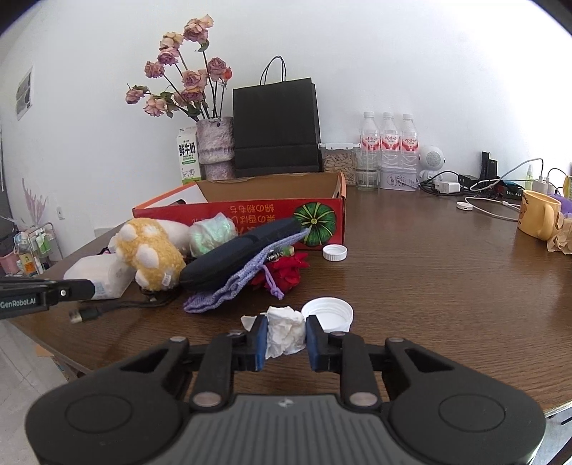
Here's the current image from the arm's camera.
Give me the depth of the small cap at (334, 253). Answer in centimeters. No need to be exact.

Its depth is about 33 centimetres.

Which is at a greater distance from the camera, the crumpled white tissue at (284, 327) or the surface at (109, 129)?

The surface at (109, 129) is deeper.

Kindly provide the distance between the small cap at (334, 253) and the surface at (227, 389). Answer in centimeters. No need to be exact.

I get 28 centimetres.

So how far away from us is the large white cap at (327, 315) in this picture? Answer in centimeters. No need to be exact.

21 centimetres.

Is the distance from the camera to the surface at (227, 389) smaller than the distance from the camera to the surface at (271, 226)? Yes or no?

yes

